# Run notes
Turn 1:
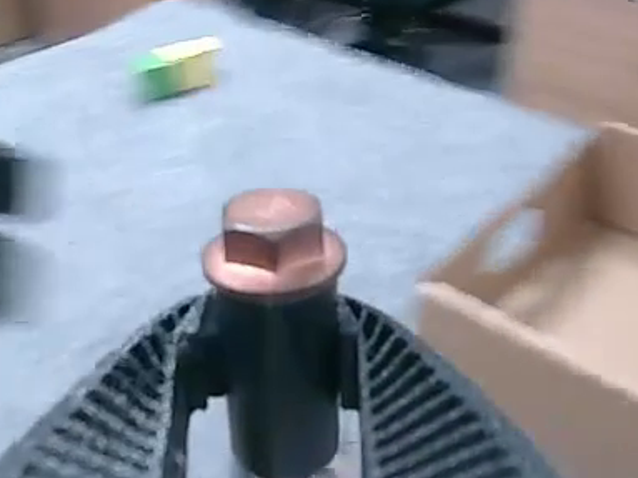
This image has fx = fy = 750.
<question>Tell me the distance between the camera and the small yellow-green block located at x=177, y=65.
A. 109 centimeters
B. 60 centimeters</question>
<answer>B</answer>
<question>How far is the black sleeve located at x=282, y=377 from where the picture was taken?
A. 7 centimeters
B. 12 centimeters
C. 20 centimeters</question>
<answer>B</answer>
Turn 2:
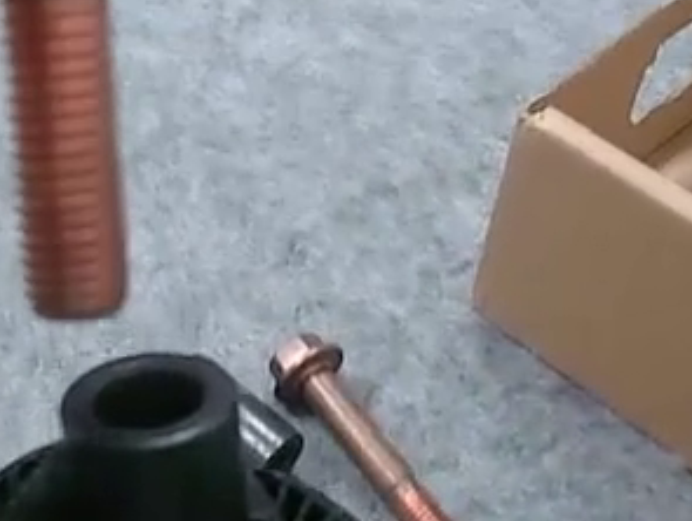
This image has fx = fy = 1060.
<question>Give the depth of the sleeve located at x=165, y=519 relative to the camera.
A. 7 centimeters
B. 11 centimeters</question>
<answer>B</answer>
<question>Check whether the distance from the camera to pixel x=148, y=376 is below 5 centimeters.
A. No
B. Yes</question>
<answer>A</answer>
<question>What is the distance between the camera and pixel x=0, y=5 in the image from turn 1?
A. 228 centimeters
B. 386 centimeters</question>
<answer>A</answer>
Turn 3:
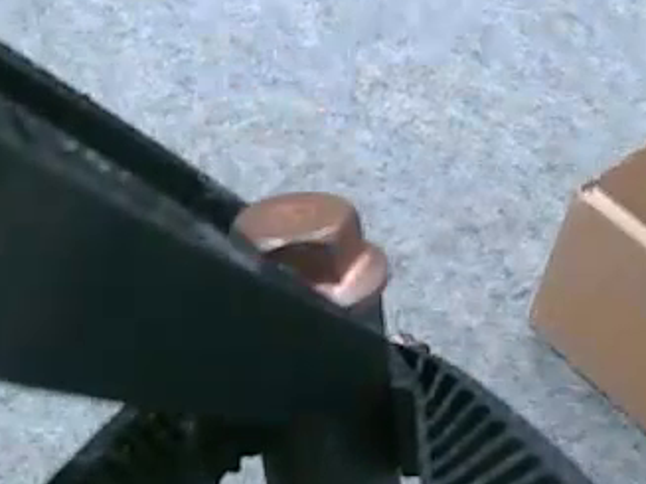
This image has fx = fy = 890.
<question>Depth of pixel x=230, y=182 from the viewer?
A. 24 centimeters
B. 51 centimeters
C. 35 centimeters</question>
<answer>C</answer>
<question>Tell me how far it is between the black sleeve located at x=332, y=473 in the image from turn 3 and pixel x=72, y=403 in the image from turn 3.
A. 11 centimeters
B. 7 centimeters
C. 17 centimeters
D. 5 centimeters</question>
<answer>C</answer>
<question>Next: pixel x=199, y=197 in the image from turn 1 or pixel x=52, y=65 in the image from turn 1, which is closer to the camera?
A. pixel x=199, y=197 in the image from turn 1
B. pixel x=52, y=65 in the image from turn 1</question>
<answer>A</answer>
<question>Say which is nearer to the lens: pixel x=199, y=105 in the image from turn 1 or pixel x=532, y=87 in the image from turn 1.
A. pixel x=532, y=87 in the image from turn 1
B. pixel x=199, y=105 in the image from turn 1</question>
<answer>B</answer>
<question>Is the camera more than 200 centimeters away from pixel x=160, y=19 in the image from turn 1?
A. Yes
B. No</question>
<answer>B</answer>
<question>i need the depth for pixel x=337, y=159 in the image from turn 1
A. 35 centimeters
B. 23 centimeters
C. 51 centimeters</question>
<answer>C</answer>
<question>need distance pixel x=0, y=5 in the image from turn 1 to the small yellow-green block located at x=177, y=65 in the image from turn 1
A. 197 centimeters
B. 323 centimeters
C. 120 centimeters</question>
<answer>A</answer>
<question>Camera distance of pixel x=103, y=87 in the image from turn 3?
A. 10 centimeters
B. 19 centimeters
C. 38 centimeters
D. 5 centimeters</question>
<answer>C</answer>
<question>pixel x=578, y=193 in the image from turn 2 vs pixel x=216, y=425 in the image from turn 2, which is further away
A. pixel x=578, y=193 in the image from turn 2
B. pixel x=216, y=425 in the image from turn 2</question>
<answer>A</answer>
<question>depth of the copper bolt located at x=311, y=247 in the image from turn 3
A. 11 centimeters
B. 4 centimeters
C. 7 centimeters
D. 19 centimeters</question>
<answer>A</answer>
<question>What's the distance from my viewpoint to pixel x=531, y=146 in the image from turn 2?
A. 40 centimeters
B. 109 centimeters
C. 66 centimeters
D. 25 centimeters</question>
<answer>D</answer>
